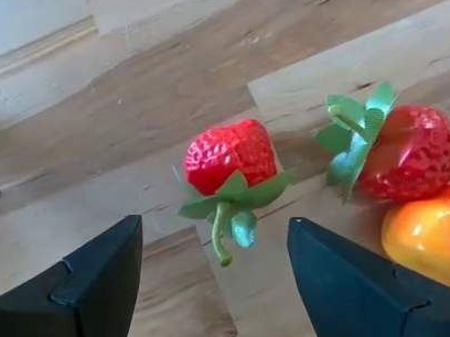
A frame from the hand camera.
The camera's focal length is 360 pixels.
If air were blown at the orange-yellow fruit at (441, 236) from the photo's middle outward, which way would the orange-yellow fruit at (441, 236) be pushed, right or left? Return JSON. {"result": "right"}
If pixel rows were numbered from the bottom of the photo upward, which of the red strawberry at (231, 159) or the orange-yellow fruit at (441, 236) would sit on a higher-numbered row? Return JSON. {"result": "the red strawberry"}
